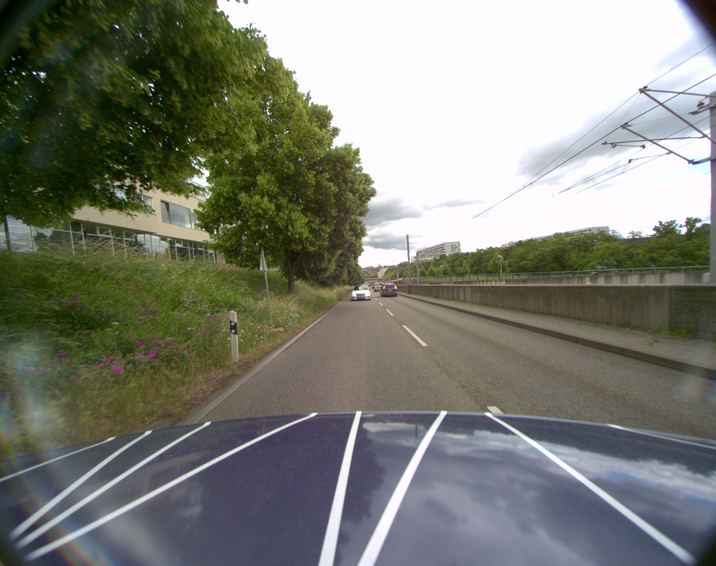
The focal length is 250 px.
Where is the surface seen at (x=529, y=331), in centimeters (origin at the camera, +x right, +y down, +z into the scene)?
(502, 134, 742)

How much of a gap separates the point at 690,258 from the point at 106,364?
2714 inches

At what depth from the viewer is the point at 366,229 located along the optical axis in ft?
53.1

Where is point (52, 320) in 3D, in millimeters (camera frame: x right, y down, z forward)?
(-5344, 605, 4370)

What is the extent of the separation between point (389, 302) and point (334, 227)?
8.90m

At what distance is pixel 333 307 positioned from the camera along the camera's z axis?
18.9m

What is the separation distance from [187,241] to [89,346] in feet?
88.3

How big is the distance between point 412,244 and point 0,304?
29549 mm

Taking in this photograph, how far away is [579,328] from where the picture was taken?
7187 millimetres

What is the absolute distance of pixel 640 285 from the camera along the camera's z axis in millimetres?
15337

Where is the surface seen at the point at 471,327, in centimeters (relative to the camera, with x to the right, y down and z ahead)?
(406, 150, 913)

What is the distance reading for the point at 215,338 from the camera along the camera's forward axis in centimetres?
568

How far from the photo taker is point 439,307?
51.4 ft

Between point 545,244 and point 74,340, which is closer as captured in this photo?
point 74,340

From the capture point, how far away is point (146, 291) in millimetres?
7630

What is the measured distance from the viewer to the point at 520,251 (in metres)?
69.6

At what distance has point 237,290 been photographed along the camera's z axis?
11681 millimetres

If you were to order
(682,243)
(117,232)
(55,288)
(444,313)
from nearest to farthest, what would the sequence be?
(55,288)
(444,313)
(117,232)
(682,243)

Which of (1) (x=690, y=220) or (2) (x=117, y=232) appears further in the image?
(1) (x=690, y=220)

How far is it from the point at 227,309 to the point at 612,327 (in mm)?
11242

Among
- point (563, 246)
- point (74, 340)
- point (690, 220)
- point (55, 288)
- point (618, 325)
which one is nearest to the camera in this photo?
point (74, 340)

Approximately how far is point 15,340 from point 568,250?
7887 cm

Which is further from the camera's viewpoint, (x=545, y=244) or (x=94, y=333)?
(x=545, y=244)
